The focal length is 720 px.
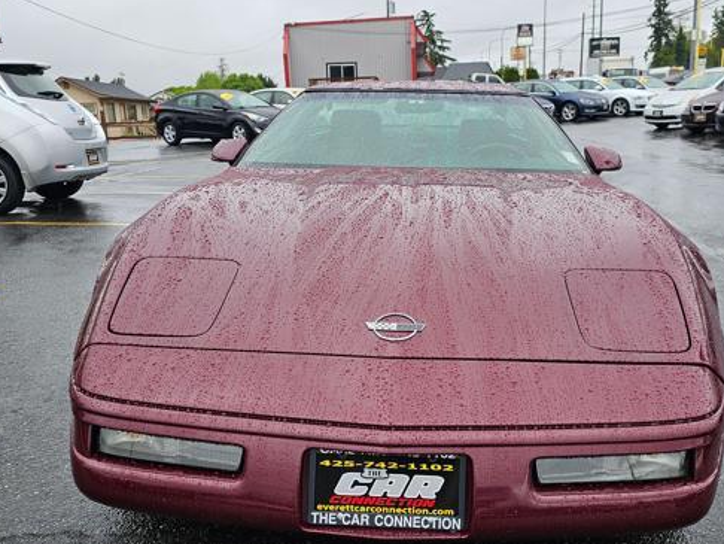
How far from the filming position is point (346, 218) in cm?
217

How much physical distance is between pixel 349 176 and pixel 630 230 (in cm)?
103

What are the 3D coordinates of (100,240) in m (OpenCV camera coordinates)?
(-2.32, -0.27, 6.50)

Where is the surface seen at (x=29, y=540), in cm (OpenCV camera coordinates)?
(-97, 79, 211)

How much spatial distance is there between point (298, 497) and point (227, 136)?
17.0m

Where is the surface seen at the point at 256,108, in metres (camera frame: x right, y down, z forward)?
(-2.60, -4.06, 18.18)

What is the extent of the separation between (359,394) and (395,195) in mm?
965

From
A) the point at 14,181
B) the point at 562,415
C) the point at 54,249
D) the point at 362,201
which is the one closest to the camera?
the point at 562,415

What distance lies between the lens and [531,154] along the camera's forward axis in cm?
296

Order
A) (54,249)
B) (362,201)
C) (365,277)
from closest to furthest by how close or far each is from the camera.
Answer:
(365,277) < (362,201) < (54,249)

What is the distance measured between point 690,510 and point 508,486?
0.45 m

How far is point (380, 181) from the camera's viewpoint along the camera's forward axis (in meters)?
2.58

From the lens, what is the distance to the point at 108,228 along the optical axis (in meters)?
7.07

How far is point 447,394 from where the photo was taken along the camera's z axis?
157 centimetres

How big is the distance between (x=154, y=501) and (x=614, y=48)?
77699mm

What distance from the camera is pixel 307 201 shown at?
2327 mm

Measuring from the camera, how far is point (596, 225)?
211 centimetres

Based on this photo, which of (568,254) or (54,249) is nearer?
(568,254)

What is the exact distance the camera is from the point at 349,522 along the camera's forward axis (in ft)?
5.21

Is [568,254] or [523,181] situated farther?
[523,181]

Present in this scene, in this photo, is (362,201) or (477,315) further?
(362,201)

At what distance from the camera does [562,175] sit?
2.75m

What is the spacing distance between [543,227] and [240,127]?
16259mm
